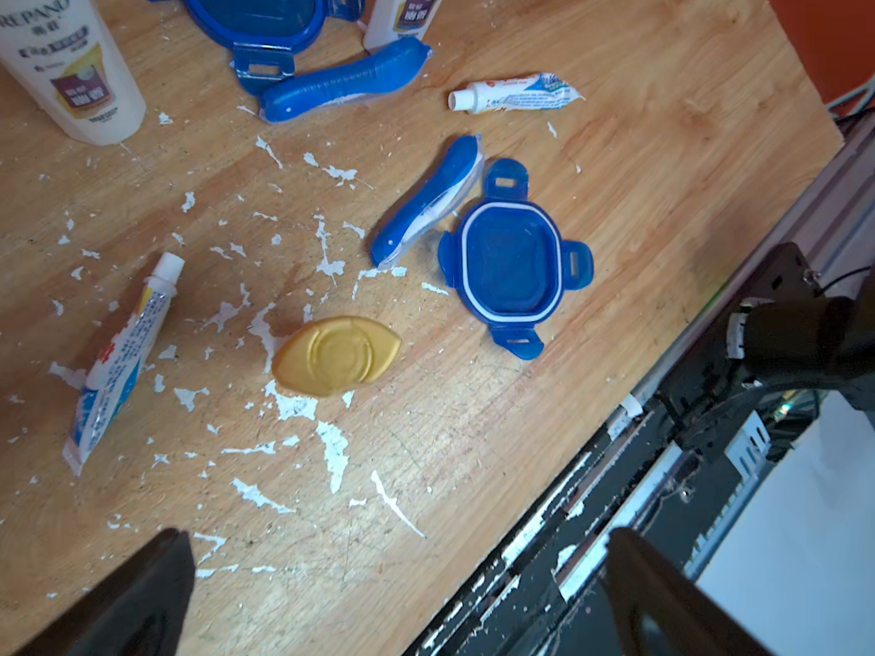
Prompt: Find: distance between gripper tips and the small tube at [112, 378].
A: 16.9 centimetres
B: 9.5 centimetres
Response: A

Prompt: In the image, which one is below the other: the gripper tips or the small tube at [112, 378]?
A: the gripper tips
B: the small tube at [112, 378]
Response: A

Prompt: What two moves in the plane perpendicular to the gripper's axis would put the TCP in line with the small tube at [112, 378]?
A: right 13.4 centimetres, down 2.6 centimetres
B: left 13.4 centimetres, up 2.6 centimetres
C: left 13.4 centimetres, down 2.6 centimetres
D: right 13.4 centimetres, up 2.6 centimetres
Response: C

